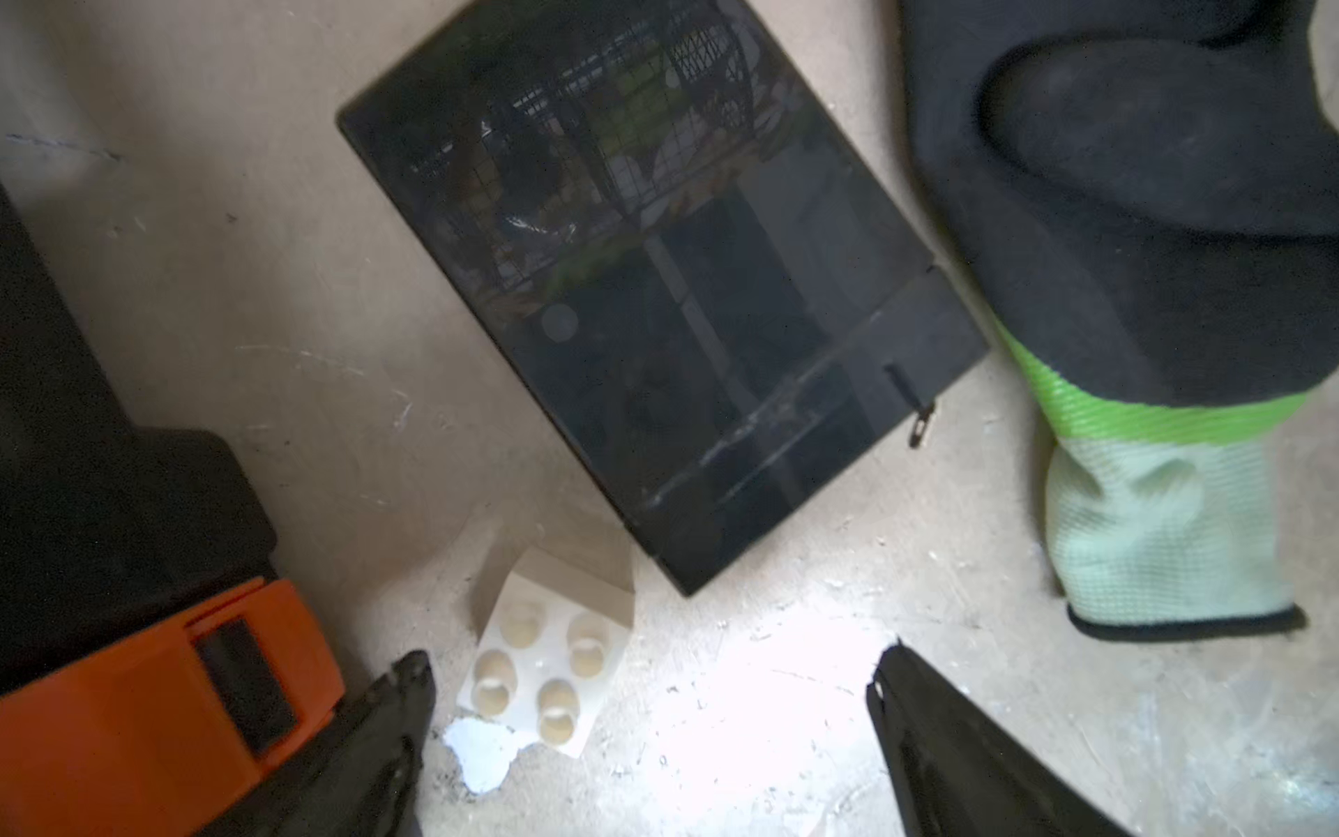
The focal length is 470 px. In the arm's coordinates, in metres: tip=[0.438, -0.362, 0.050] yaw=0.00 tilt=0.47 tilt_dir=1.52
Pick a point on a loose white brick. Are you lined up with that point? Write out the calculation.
Loose white brick: pixel (544, 662)
Going straight down, the gripper lands at: (661, 601)
Error right in the picture: about -0.033 m
Error up in the picture: about -0.014 m
Picture right, in the arm's axes = (cos(yaw), sin(yaw)) = (cos(0.00), sin(0.00)) = (1.000, 0.000)
Picture up, in the arm's axes = (-sin(yaw), cos(yaw)) = (0.000, 1.000)
Move = error right * picture right + error up * picture up = -0.033 * (1.000, 0.000) + (-0.014) * (0.000, 1.000) = (-0.033, -0.014) m
Goal = tip + move = (0.438, -0.362) + (-0.033, -0.014) = (0.405, -0.376) m
Length of the move = sqrt((-0.033)^2 + (-0.014)^2) = 0.036 m
Lined up (within 0.02 m)? 0.036 >= 0.02, so no
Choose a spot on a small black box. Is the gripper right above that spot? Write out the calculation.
Small black box: pixel (652, 303)
Going straight down, the gripper lands at: (661, 601)
Error right in the picture: about -0.002 m
Error up in the picture: about 0.069 m
Picture right, in the arm's axes = (cos(yaw), sin(yaw)) = (cos(0.00), sin(0.00)) = (1.000, 0.000)
Picture up, in the arm's axes = (-sin(yaw), cos(yaw)) = (0.000, 1.000)
Move = error right * picture right + error up * picture up = -0.002 * (1.000, 0.000) + 0.069 * (0.000, 1.000) = (-0.002, 0.069) m
Goal = tip + move = (0.438, -0.362) + (-0.002, 0.069) = (0.436, -0.293) m
Length of the move = sqrt((-0.002)^2 + 0.069^2) = 0.069 m
Lined up (within 0.02 m)? 0.069 >= 0.02, so no
